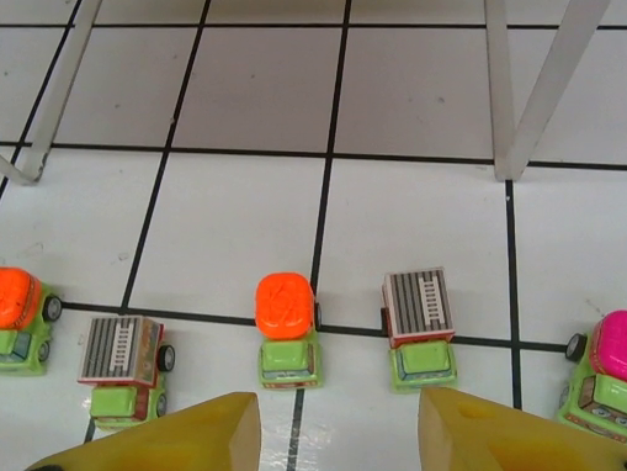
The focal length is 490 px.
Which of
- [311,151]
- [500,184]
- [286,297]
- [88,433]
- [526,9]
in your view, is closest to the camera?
[286,297]

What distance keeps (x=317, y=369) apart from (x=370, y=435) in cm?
3.9

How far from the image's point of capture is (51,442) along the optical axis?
237 millimetres

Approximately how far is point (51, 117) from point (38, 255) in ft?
0.316

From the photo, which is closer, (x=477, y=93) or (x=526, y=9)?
(x=477, y=93)

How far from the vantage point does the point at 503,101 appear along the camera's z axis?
0.919 feet

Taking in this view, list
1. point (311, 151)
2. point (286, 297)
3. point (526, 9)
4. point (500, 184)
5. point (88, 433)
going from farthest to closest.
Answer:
point (526, 9)
point (311, 151)
point (500, 184)
point (88, 433)
point (286, 297)

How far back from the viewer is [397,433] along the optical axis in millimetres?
219

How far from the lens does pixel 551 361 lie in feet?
0.729

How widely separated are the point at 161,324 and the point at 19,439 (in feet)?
0.298

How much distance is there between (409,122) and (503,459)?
0.240m

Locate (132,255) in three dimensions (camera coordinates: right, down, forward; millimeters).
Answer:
(-100, 11, 272)

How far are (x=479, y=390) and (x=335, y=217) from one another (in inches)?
4.44

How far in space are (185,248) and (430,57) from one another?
18.8 centimetres

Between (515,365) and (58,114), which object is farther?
(58,114)

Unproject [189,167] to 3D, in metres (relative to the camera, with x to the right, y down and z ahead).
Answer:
(-0.074, -0.041, 0.291)

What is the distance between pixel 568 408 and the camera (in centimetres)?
20.0

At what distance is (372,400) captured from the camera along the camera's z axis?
0.742ft

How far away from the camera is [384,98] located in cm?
29.3

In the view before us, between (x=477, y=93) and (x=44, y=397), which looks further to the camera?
(x=477, y=93)

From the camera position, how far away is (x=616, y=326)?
195 mm

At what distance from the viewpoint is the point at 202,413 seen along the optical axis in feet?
0.264

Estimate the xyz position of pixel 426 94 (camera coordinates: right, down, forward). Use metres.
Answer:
(0.068, -0.085, 0.290)
